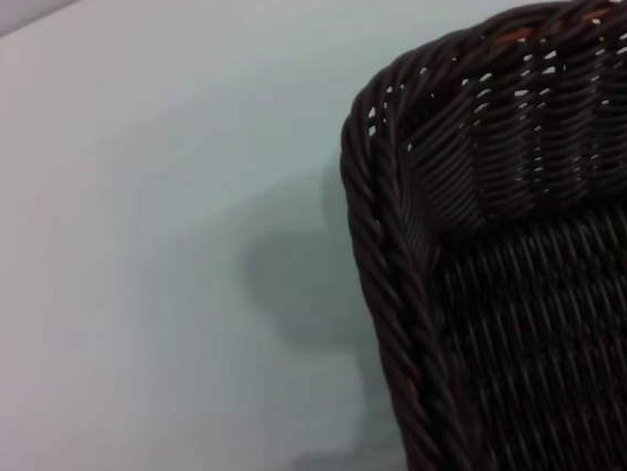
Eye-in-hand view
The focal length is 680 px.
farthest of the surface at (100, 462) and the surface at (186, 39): The surface at (186, 39)
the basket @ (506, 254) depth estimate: 0.30 m
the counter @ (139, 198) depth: 0.33 m
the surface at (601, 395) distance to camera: 0.27 m
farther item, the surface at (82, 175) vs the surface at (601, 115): The surface at (82, 175)
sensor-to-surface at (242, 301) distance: 0.31 m
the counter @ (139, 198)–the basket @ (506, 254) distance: 0.17 m
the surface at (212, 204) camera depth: 0.33 m
